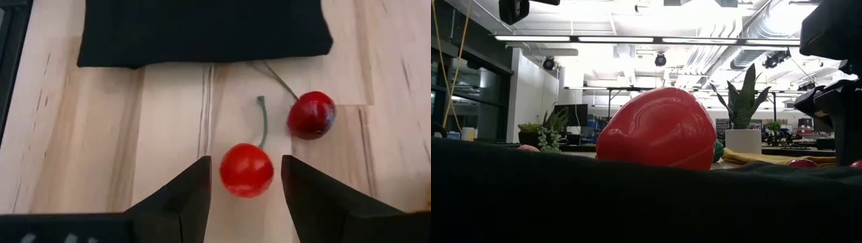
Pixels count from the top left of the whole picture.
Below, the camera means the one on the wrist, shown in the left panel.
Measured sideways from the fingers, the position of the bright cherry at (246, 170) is 0.002 m left.
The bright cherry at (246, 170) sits 0.102 m from the camera.
